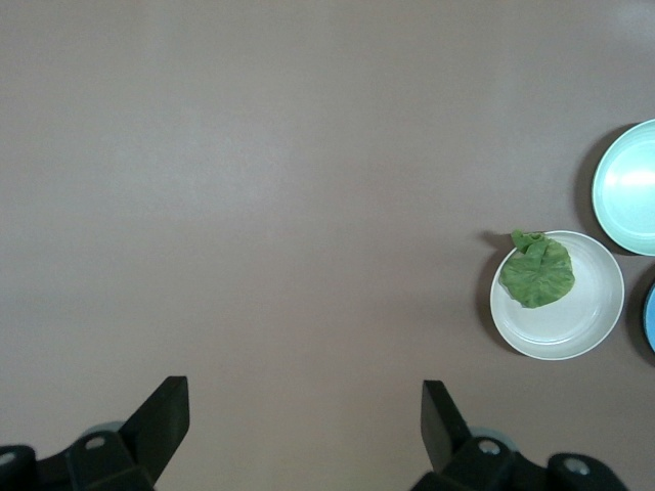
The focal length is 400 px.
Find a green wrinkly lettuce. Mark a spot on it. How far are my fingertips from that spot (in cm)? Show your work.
Where the fingertips would meet: pixel (305, 399), depth ≈ 16.4 cm
Green wrinkly lettuce: pixel (537, 276), depth ≈ 58.8 cm
Ahead = object depth - fingertip depth = 58.8 - 16.4 = 42.4 cm
Right of the fingertips ≈ 31.9 cm
Down from the fingertips ≈ -2.2 cm
Distance = sqrt(ahead^2 + right^2 + down^2) = sqrt(42.4^2 + 31.9^2 + (-2.2)^2) = 53.1 cm
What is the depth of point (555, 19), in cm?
56.6
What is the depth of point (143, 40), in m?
0.585
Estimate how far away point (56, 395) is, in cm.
65.3
